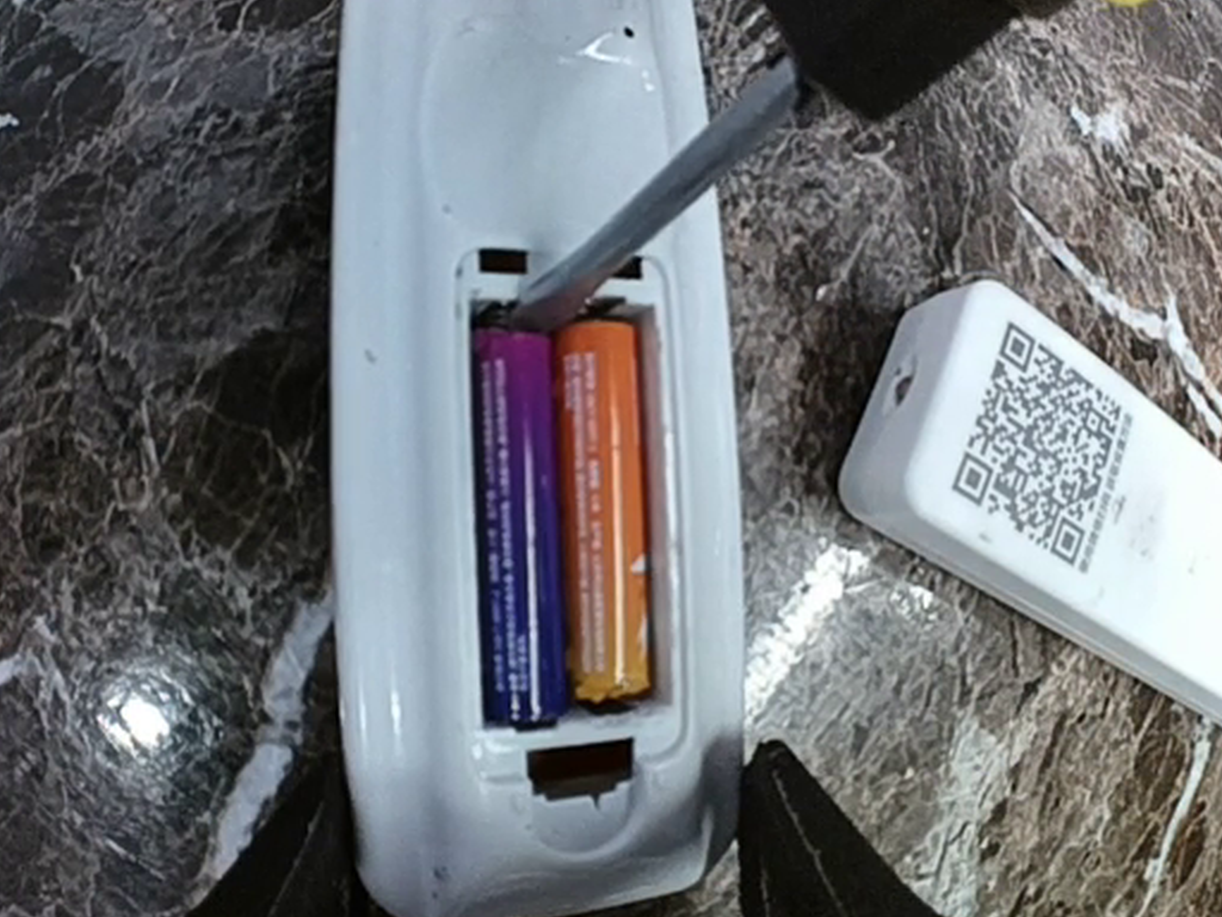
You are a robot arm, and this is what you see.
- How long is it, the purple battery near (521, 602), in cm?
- Approx. 4.1 centimeters
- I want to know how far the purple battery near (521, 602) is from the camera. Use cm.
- Approx. 8.1 centimeters
